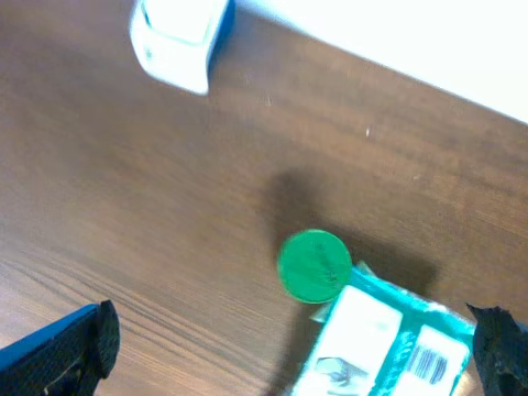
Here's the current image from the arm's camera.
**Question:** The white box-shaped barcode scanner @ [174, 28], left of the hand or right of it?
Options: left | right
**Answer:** left

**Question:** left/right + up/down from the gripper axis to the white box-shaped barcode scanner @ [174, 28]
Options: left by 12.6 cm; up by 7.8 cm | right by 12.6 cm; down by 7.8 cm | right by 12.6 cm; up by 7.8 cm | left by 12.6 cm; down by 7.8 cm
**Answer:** left by 12.6 cm; up by 7.8 cm

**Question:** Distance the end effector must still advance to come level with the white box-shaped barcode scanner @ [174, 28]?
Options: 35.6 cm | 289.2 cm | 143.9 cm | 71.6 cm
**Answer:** 35.6 cm

